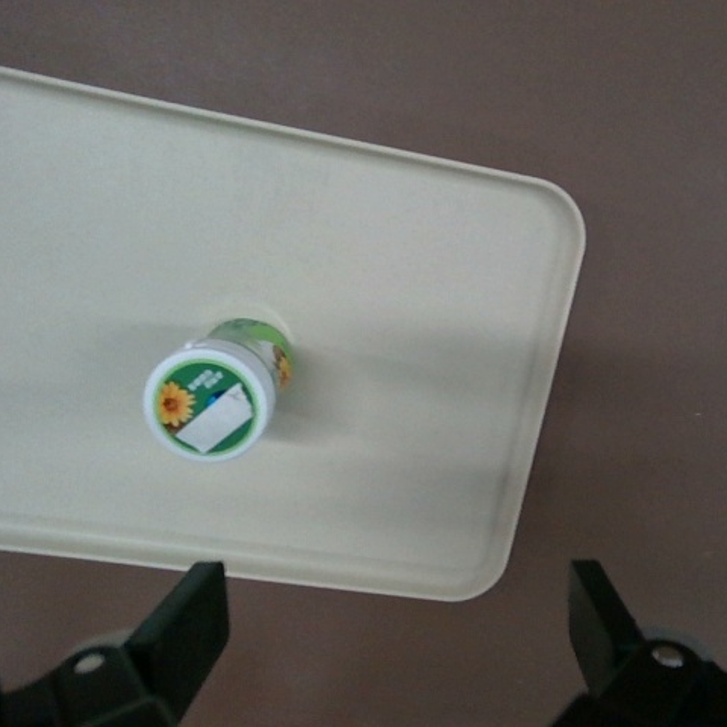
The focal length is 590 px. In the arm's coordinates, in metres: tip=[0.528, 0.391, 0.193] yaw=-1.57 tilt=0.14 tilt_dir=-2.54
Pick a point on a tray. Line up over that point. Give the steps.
Tray: pixel (402, 349)
Spot straight below the gripper: (396, 374)
Gap right in the image: about 0.004 m
Gap up in the image: about 0.015 m
Image right, in the arm's axes = (cos(yaw), sin(yaw)) = (cos(-1.57), sin(-1.57)) = (0.001, -1.000)
Image up, in the arm's axes = (-sin(yaw), cos(yaw)) = (1.000, 0.001)
Move = gap right * image right + gap up * image up = 0.004 * (0.001, -1.000) + 0.015 * (1.000, 0.001) = (0.015, -0.004) m
Target = tip + move = (0.528, 0.391) + (0.015, -0.004) = (0.543, 0.387) m
Distance to move = sqrt(0.015^2 + (-0.004)^2) = 0.016 m
Already lined up (within 0.02 m)? 0.016 < 0.02, so yes
